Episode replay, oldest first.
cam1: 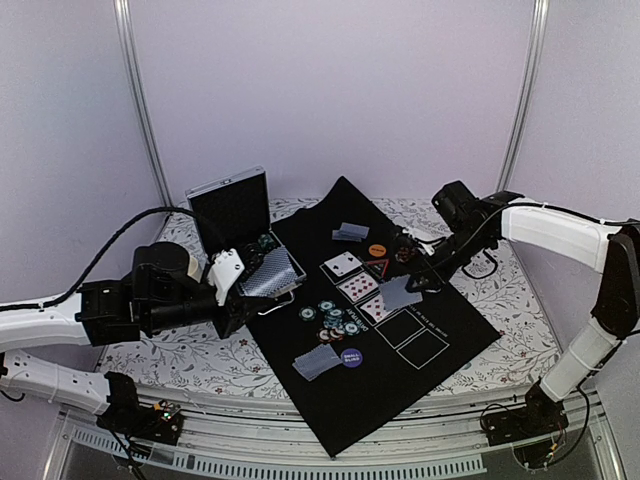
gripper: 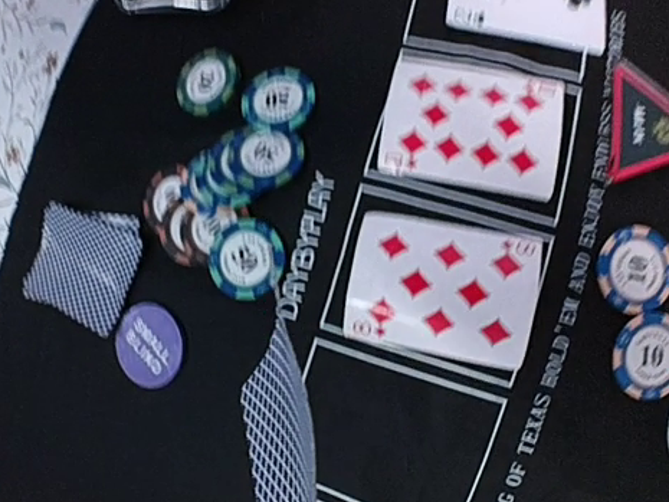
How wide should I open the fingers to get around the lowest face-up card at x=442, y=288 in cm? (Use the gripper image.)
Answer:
8.6
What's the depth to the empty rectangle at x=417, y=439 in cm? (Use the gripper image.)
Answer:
21.4
